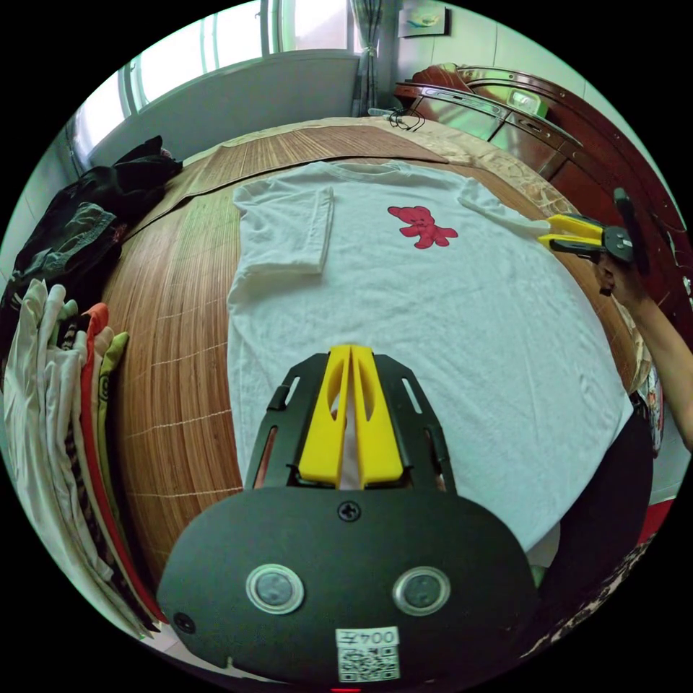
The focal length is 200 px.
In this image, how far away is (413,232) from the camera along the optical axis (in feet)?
0.906

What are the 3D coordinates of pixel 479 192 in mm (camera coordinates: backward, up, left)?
(-368, 425, -344)

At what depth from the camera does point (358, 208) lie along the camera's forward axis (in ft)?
0.980

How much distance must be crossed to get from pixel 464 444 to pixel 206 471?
0.259 m

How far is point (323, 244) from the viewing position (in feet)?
0.842

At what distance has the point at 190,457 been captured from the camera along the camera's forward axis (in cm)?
15.6

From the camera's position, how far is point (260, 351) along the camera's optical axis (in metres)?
0.199

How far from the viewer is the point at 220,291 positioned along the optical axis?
0.237m

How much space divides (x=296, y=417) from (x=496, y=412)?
207mm

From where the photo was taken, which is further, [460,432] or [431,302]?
[431,302]

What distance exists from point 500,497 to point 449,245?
340mm

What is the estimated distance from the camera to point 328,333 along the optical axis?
8.23 inches

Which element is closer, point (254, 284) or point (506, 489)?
point (506, 489)

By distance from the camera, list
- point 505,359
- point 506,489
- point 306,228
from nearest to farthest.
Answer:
point 506,489
point 505,359
point 306,228

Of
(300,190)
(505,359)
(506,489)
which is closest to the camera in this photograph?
(506,489)

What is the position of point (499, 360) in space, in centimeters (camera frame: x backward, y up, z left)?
(-19.9, -0.9, -17.4)

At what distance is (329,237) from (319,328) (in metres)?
0.151

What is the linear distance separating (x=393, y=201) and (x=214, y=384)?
1.340 ft

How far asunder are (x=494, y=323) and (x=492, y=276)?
0.300 ft

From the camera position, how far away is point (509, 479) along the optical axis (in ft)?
0.488

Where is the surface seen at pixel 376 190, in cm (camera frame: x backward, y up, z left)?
(-32.5, 32.1, -5.3)

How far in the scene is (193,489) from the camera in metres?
0.142

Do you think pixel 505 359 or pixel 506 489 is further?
pixel 505 359
